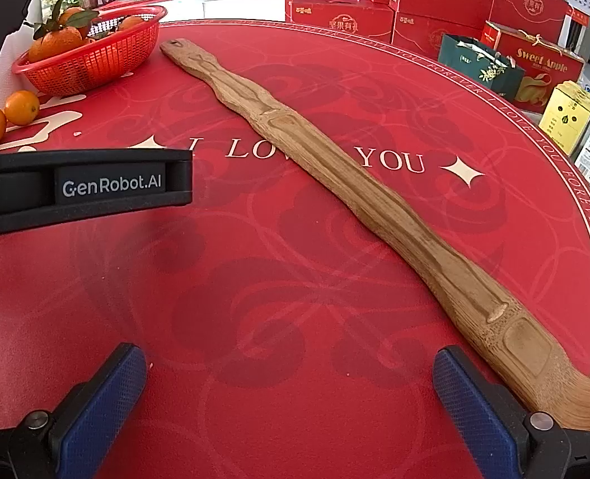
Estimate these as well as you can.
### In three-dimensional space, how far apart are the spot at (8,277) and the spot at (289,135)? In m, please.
0.171

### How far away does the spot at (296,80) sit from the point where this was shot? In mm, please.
254

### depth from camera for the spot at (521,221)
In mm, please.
160

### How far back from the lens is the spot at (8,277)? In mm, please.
129

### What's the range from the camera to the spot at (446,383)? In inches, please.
3.8

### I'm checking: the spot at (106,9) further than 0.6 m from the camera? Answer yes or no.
Yes.

